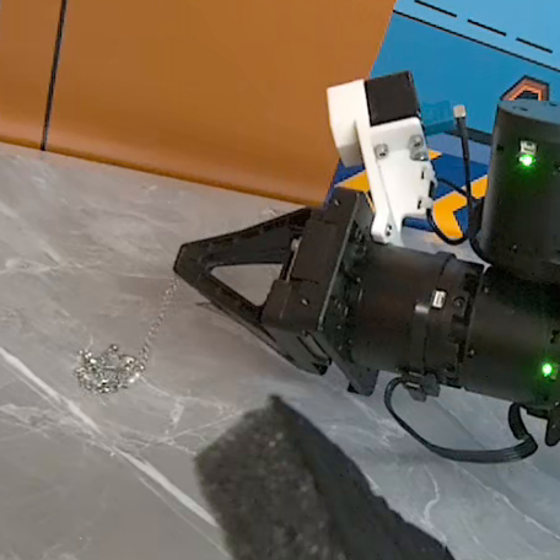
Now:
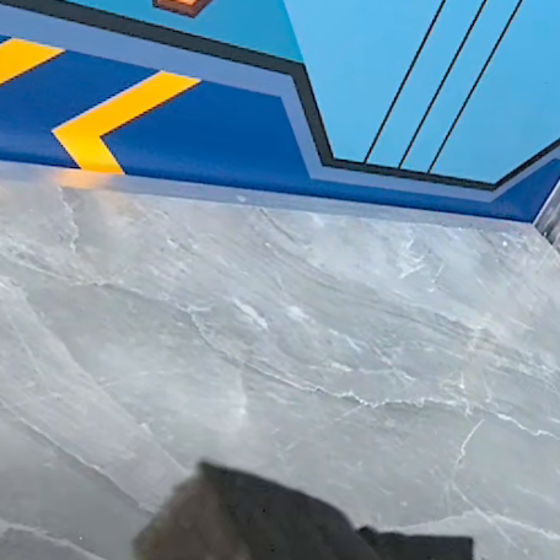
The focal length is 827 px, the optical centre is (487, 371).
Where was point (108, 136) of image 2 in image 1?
[458, 213]
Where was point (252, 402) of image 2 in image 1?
hidden
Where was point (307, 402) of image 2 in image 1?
out of view
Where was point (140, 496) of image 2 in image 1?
[475, 433]
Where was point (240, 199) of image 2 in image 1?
hidden
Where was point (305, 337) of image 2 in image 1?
out of view
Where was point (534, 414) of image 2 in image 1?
out of view
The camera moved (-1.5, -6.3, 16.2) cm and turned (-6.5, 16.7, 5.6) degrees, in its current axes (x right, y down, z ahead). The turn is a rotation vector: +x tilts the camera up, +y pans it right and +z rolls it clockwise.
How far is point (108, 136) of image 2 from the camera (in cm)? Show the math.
Same point in image 1: (458, 213)
Lens distortion: small, but non-square pixels can throw off triangulation
Estimated depth ≈ 50.8 cm
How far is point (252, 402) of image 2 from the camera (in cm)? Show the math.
Same point in image 1: hidden, so can't triangulate
Estimated depth ≈ 42.1 cm
